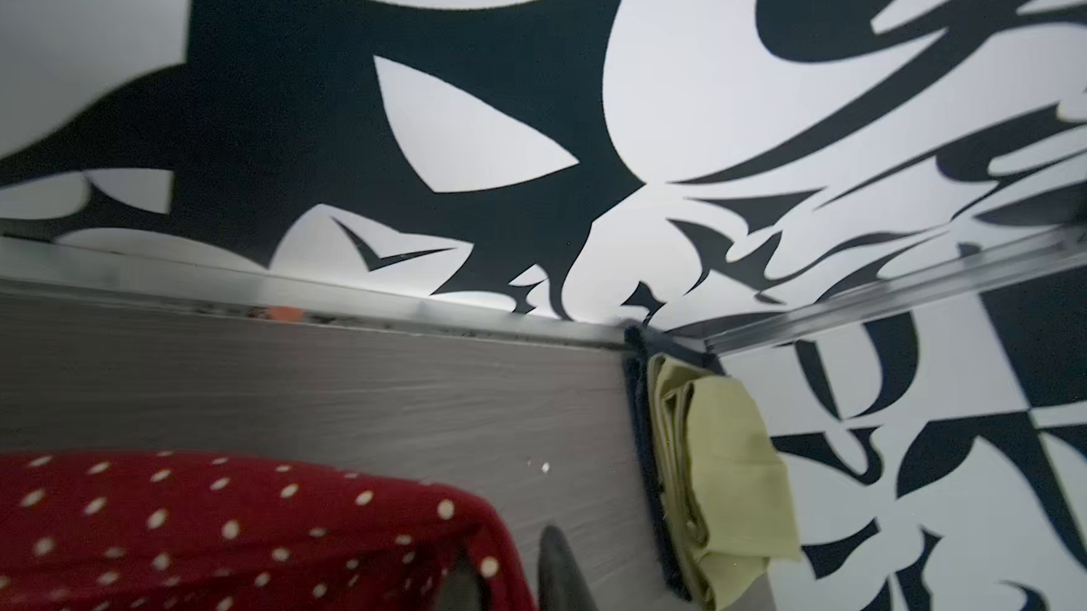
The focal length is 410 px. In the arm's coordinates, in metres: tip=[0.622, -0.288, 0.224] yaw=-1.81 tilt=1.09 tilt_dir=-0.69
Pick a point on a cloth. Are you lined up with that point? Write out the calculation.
Cloth: at (723, 470)
Spot straight below the gripper: (276, 550)
Offset right in the picture ≈ 0.414 m
Offset up in the picture ≈ 0.063 m
Picture right, in the arm's axes = (cos(yaw), sin(yaw)) = (cos(-1.81), sin(-1.81)) = (-0.237, -0.972)
Picture up, in the arm's axes = (-sin(yaw), cos(yaw)) = (0.972, -0.237)
Move = offset right × picture right + offset up × picture up = 0.414 × (-0.237, -0.972) + 0.063 × (0.972, -0.237) = (-0.037, -0.417) m
Goal = tip + move = (0.622, -0.288) + (-0.037, -0.417) = (0.585, -0.705) m
Length of the move = √((-0.037)² + (-0.417)²) = 0.419 m
Lined up (within 0.02 m)? 0.419 ≥ 0.02, so no
